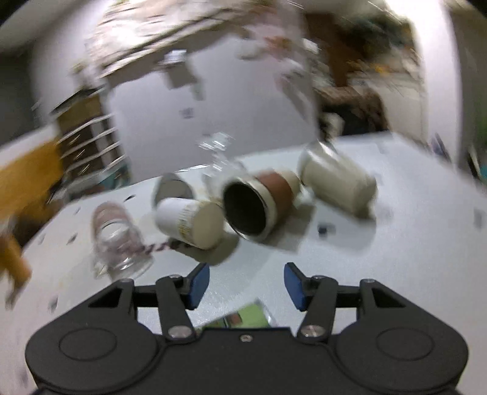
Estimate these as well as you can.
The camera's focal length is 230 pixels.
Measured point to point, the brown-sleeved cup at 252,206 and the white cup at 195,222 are 7.6 cm apart.
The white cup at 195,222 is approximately 5.6 cm in width.
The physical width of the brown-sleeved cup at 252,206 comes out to 9.6 cm.
